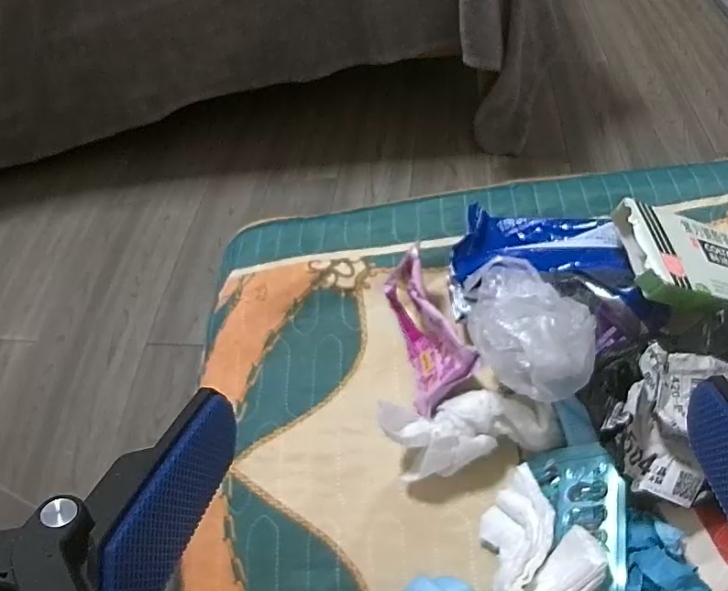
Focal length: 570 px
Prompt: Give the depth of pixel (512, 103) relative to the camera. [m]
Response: Looks like 0.79 m.

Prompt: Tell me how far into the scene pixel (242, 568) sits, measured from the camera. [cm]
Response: The camera is 31 cm from pixel (242, 568).

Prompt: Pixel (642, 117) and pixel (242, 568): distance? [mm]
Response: They're about 862 mm apart.

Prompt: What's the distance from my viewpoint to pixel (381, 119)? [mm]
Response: The camera is 949 mm from pixel (381, 119).

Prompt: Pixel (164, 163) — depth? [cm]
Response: Looks like 102 cm.

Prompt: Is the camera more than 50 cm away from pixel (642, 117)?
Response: Yes.

